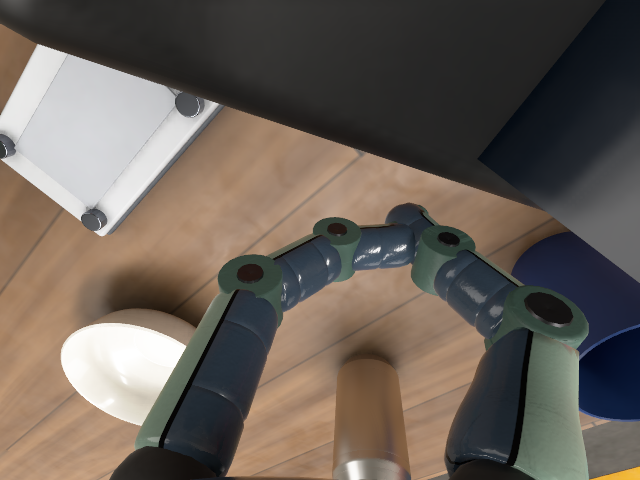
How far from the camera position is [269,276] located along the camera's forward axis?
0.06 m

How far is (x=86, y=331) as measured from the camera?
0.31m

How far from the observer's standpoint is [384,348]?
34.6cm

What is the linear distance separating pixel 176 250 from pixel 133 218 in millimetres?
43

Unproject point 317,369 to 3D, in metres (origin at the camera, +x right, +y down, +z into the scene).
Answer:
(-0.003, 0.138, 0.371)

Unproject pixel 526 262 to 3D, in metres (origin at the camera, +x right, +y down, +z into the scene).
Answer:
(0.158, 0.017, 0.268)

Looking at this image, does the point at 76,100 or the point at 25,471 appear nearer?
the point at 76,100

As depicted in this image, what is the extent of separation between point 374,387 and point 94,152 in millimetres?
290

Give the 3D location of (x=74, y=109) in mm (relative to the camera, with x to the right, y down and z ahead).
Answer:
(-162, -86, 231)

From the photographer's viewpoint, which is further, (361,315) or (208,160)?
(361,315)

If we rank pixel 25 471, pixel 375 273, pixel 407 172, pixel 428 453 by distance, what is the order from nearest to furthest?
pixel 407 172
pixel 375 273
pixel 428 453
pixel 25 471

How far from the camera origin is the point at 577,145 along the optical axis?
0.04 metres

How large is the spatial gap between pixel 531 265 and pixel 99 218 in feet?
1.08

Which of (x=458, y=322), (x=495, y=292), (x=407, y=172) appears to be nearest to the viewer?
(x=495, y=292)

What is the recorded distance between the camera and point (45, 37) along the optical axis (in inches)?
0.94

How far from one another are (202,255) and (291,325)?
108 millimetres

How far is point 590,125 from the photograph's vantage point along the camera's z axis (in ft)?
0.14

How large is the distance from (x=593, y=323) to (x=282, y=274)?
0.697ft

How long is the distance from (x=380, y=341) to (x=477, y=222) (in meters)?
0.15

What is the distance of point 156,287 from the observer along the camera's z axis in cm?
33.0

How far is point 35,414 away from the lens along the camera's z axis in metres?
0.47

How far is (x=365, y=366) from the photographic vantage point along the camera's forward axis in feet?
1.09

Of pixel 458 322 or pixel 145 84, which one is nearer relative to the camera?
pixel 145 84
